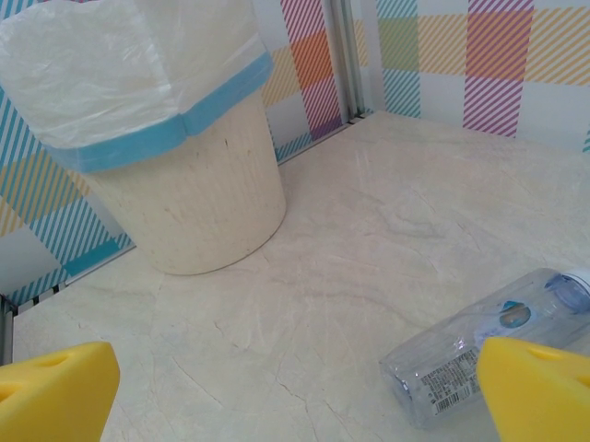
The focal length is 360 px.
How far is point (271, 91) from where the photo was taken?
681 mm

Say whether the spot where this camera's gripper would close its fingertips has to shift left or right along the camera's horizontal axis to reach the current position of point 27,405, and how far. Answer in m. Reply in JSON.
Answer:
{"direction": "left", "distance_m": 0.048}

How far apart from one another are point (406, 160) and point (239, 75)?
306 mm

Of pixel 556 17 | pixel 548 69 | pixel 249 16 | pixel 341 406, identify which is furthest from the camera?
pixel 548 69

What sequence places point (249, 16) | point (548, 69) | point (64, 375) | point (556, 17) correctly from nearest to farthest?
point (64, 375)
point (249, 16)
point (556, 17)
point (548, 69)

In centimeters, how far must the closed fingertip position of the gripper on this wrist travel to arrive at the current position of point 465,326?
20.9

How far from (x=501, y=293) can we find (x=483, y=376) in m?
0.230

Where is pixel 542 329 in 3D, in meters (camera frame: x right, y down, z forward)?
(0.182, 0.077, 0.259)

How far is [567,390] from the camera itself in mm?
64

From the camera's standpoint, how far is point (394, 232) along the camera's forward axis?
433mm

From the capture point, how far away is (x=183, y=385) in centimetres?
33.8

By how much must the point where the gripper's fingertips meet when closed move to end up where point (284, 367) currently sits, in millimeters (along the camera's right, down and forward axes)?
(-7, 97, 234)

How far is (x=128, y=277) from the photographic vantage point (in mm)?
493

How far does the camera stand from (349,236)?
17.64 inches

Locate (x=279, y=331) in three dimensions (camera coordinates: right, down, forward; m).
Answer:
(-0.011, 0.109, 0.360)

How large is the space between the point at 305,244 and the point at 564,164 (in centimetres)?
34.3

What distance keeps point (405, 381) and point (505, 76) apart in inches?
18.51

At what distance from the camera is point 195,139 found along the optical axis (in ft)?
1.145

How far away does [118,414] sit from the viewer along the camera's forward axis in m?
0.330

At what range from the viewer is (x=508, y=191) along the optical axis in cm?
44.0

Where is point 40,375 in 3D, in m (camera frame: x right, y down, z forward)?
(-0.050, 0.031, 0.072)

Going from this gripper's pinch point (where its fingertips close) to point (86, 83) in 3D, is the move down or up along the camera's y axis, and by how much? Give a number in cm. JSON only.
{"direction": "up", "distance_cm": 14.3}

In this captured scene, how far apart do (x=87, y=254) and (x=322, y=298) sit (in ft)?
1.428

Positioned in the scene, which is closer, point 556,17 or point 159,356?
point 159,356

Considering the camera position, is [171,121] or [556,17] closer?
[171,121]

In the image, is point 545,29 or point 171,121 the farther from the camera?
point 545,29

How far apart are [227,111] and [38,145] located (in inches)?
12.87
